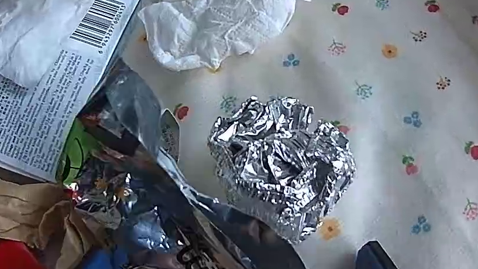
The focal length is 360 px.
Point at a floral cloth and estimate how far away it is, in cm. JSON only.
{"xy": [466, 41], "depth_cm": 13.0}
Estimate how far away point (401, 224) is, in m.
0.12
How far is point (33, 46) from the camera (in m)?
0.14
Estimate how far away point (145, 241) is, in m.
0.10
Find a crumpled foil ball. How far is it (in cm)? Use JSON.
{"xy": [281, 170], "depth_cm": 10.1}
